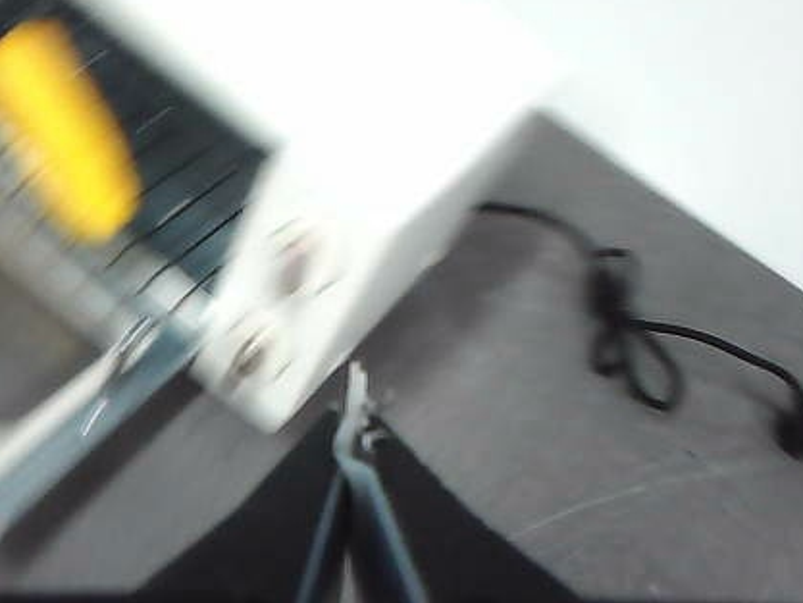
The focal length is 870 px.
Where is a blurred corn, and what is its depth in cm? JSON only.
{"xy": [58, 126], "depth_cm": 45.9}
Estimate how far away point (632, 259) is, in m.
0.772
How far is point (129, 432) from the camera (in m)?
0.492
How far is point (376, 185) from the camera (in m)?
0.391
